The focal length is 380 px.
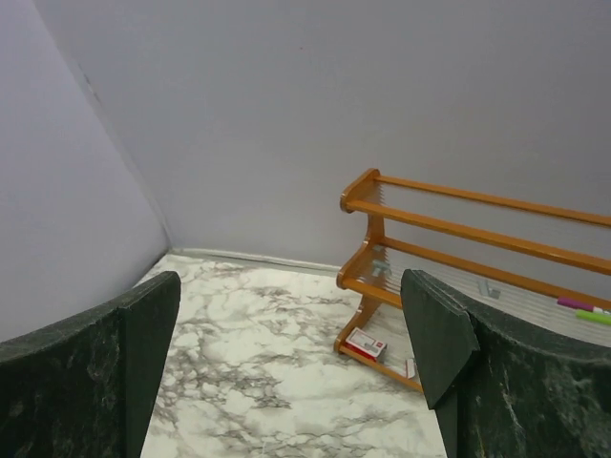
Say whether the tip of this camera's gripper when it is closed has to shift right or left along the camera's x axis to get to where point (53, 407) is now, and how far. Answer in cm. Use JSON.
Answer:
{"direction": "left", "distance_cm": 4.3}

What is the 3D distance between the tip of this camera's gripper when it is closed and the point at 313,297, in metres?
0.71

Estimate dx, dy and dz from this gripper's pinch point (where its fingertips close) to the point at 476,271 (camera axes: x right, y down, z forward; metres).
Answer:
(0.281, 0.047, 0.455)

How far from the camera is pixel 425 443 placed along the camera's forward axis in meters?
0.56

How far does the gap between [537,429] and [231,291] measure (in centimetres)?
87.8

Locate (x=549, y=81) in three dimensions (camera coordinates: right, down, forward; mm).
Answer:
(349, -215, 536)

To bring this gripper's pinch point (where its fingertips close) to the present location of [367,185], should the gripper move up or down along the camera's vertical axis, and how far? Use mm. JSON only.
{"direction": "up", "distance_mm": 92}

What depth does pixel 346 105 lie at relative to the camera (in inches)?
26.39

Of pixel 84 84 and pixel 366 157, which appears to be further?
pixel 84 84

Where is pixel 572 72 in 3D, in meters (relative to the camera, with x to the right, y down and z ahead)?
(0.371, -0.221, 0.520)

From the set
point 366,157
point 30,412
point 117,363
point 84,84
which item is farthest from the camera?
point 84,84

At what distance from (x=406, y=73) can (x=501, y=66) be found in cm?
13.8

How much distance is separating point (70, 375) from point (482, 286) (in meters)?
0.60

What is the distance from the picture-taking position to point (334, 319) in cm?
78.2

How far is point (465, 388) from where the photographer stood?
94 mm

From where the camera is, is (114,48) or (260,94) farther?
(114,48)

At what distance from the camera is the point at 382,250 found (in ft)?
2.27

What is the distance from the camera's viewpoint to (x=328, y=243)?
89.1 centimetres

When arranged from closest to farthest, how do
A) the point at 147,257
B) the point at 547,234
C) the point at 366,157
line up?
the point at 547,234
the point at 366,157
the point at 147,257

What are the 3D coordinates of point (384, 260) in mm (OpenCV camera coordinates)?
(137, 52, 669)

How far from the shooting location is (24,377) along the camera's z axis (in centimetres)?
6.5

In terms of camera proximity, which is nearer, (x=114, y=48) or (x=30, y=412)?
(x=30, y=412)

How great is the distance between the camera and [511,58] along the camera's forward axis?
21.09 inches

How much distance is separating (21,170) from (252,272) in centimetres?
53.5

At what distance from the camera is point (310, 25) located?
60.9 cm

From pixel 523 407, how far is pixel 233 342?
0.76 metres
